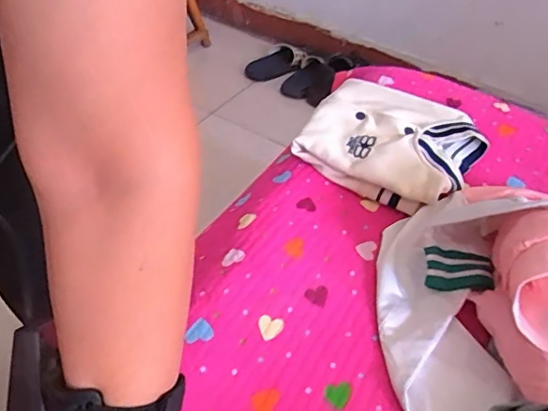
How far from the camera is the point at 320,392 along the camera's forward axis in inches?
22.79

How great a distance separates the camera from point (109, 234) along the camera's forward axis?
0.845ft

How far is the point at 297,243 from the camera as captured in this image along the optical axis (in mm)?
717

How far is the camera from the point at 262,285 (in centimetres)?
65.7

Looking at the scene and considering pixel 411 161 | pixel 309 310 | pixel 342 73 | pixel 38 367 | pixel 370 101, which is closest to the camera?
pixel 38 367

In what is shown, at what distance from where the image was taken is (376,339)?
63.5 centimetres

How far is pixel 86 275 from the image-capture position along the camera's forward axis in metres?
0.26

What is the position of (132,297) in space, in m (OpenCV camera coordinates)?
(-0.071, 0.047, 0.265)

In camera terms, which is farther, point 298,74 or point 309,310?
point 298,74

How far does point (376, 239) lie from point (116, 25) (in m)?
0.59

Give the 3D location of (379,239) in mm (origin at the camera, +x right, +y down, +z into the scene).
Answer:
(151, 49, 749)

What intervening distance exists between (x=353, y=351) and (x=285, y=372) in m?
0.09

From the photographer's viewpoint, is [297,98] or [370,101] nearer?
[370,101]

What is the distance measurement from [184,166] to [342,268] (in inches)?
18.70

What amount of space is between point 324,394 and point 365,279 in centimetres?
17.8

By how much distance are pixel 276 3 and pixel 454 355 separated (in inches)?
69.05

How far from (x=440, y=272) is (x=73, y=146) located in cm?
54.1

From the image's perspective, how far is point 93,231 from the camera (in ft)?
0.85

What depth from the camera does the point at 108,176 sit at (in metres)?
0.25

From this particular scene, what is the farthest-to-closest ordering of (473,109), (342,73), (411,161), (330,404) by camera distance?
(342,73), (473,109), (411,161), (330,404)

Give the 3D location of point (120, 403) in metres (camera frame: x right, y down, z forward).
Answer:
(-0.083, 0.107, 0.284)

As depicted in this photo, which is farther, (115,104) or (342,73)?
(342,73)

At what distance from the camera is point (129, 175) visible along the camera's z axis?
0.25m
